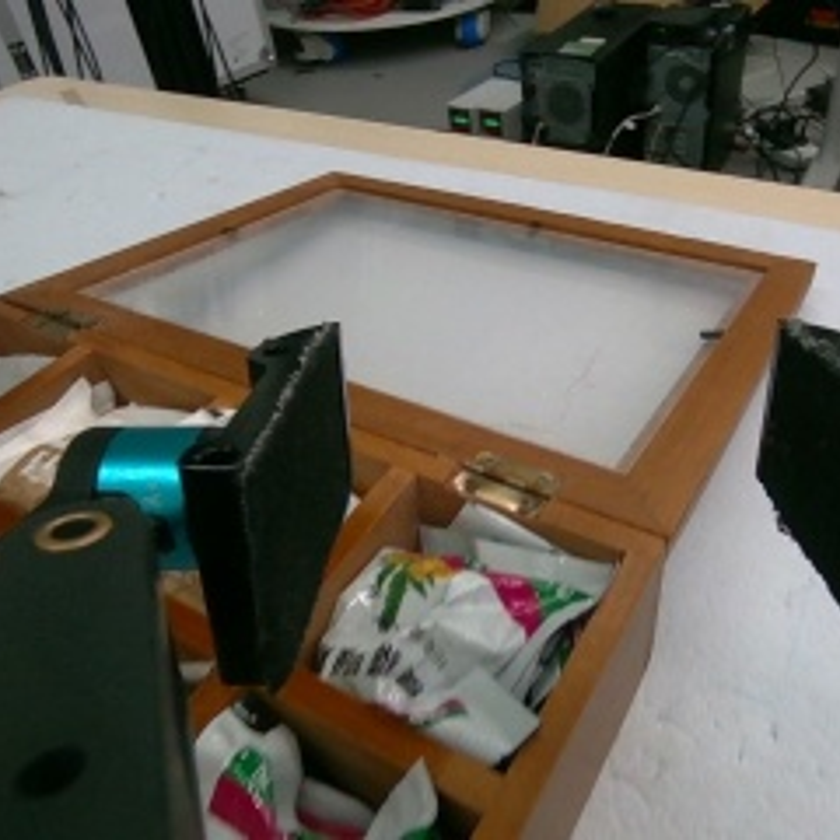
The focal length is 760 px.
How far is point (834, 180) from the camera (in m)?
1.61
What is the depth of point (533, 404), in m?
0.28
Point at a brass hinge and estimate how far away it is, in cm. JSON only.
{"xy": [516, 488], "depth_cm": 18.7}
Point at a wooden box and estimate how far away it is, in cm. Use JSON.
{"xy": [554, 337], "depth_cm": 30.9}
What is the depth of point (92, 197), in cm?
45.3
